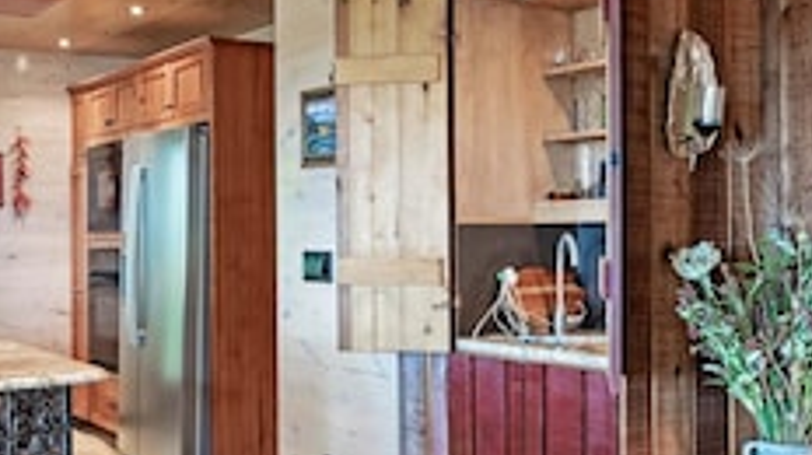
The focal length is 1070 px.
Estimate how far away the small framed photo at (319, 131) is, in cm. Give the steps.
Endpoints: (319, 88), (319, 167)
Real span ≈ 32.0 cm
Span in pixels = 167 - 88 = 79 px
Distance from the camera = focal length · real span / span in pixels = 1070 · 32.0 / 79 = 433.4 cm
